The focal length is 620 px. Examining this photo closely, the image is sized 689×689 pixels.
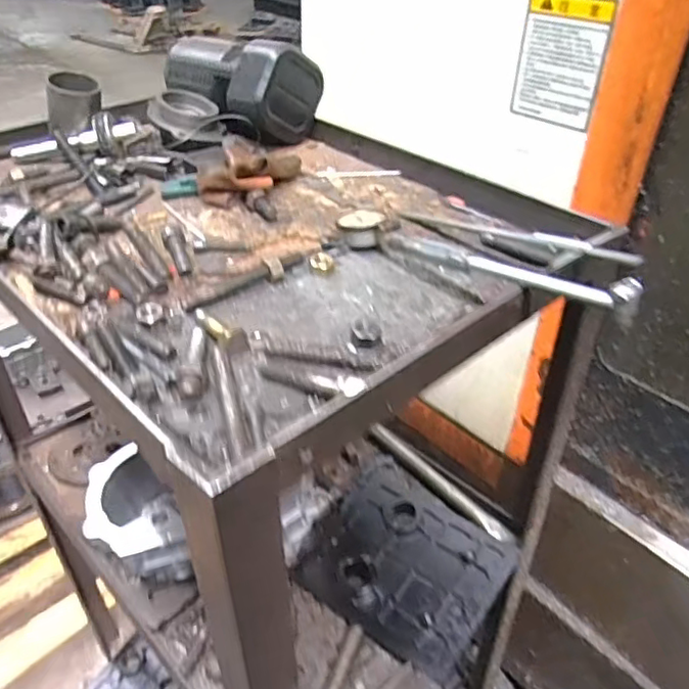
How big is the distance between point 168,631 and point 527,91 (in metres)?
0.83

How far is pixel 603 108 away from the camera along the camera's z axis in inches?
28.05

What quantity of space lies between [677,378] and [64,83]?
2.924 feet

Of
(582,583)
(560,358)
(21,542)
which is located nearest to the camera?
(560,358)

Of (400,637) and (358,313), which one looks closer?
(358,313)

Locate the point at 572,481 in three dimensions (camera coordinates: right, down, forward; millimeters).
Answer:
(363, 218, 986)

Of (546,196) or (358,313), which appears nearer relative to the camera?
(358,313)

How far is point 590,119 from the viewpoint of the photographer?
72.8 centimetres

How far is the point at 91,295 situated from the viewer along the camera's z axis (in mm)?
570

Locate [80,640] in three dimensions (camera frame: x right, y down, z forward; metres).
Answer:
(-0.576, 0.645, 1.353)

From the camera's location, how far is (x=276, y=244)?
2.172 ft

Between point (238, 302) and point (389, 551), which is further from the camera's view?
point (389, 551)

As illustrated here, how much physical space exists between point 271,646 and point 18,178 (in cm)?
61.1

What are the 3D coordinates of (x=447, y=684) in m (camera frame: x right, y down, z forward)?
(0.216, 0.716, 1.308)

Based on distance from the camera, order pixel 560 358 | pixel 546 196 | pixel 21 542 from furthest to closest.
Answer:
1. pixel 21 542
2. pixel 546 196
3. pixel 560 358

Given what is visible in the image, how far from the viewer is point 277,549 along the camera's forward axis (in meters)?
0.42

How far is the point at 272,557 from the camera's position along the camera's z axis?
426mm

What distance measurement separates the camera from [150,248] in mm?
637

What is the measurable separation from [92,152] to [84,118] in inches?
1.79

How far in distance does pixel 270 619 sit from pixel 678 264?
64.8cm

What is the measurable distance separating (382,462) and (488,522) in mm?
194

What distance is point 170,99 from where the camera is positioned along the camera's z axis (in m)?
0.86

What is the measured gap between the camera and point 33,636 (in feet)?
4.21
